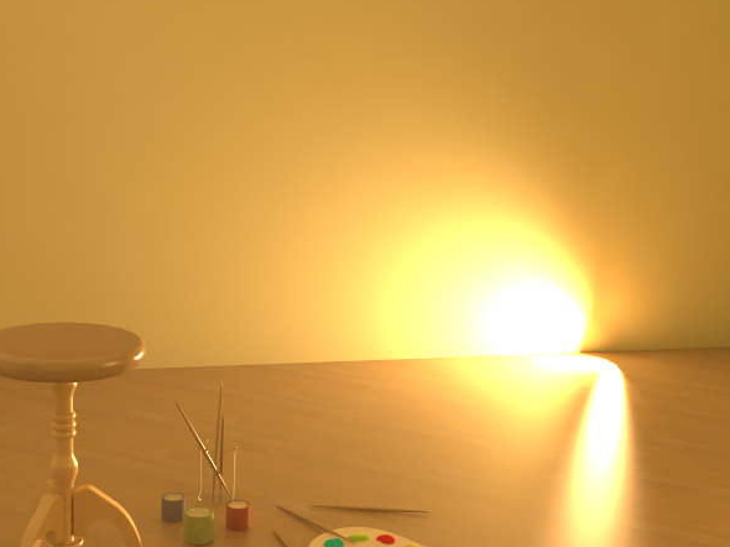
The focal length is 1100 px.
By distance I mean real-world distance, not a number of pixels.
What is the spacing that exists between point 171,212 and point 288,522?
1605 millimetres

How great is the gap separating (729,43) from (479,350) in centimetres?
169

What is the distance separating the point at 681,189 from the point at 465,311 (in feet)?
3.66

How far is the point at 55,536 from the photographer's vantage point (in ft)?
7.82

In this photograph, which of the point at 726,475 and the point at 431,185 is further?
the point at 431,185

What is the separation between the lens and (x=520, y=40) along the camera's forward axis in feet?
14.4

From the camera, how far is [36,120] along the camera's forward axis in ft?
12.6

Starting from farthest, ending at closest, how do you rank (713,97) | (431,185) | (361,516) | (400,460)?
(713,97) > (431,185) > (400,460) > (361,516)

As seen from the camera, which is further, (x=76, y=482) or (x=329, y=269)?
(x=329, y=269)

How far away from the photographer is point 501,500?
9.97ft

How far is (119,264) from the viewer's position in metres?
4.03

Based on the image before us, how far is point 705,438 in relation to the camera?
3.68 meters

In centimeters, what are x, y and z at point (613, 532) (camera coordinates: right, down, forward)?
(66, 69, 286)

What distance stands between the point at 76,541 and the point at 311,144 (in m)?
2.11

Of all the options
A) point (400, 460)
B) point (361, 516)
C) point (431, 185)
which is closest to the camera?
point (361, 516)

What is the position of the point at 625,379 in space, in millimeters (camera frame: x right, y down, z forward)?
(1046, 425, 4377)

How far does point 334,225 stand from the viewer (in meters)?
4.28

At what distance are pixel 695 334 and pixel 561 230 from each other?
0.89 metres

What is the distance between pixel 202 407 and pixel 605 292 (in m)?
1.94

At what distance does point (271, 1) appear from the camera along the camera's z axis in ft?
13.2

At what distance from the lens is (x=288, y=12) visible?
4.07 meters

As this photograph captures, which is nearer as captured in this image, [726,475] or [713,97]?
[726,475]

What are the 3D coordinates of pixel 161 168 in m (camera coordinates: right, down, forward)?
(-0.74, -0.38, 4.02)
